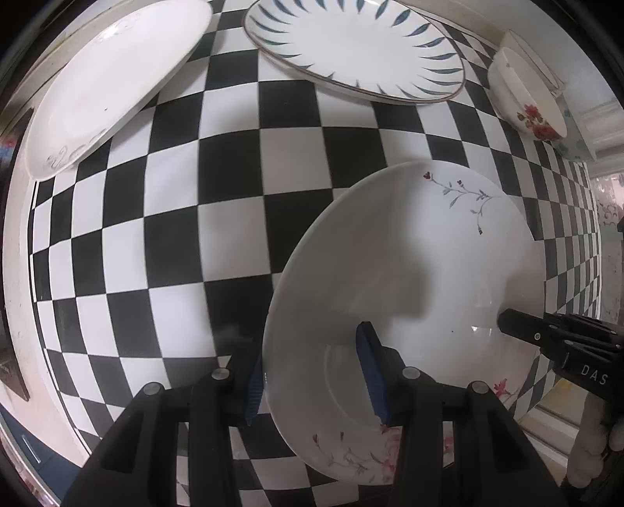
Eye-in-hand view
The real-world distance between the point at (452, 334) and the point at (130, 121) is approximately 13 inches.
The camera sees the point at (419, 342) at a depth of 6 inches.
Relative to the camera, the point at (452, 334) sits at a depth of 7 inches.
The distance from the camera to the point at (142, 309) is 5 inches.
